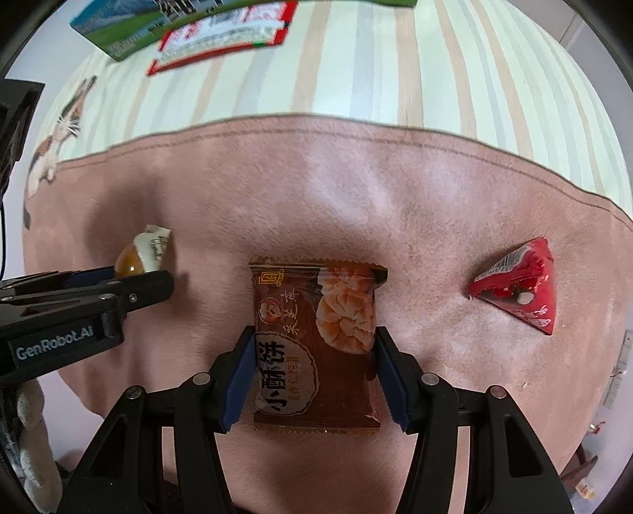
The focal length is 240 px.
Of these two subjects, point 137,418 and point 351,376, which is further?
point 351,376

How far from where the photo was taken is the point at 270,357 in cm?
10.3

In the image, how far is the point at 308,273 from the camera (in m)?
0.103

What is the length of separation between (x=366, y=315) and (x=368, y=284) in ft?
0.045

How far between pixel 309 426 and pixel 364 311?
6.2cm

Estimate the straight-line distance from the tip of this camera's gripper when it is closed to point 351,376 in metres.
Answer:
0.035

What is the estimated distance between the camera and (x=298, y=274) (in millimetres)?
103

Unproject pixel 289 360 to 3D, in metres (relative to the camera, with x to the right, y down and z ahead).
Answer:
(-0.013, 0.043, 0.103)

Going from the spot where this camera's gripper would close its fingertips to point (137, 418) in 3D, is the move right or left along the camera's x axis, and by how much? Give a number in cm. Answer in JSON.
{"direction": "left", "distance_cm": 5.7}

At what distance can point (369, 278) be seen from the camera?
10.3cm

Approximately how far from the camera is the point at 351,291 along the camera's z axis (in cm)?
10.3

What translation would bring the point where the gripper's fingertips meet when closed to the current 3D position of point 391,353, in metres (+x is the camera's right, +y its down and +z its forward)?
(0.030, 0.000, -0.036)

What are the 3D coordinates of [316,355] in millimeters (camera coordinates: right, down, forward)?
(0, 40, 102)

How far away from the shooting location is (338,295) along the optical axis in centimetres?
10.3

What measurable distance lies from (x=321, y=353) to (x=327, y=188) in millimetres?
89

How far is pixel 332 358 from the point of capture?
0.335 feet

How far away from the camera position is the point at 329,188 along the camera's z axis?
0.133 meters

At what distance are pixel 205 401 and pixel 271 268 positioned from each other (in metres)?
0.062

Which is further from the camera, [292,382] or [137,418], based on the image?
[292,382]

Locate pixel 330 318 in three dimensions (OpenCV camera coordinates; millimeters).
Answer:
(6, 23, 103)

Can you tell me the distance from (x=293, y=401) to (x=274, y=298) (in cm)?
5.1

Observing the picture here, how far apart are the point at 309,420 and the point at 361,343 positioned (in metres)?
0.046

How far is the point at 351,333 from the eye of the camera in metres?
0.103
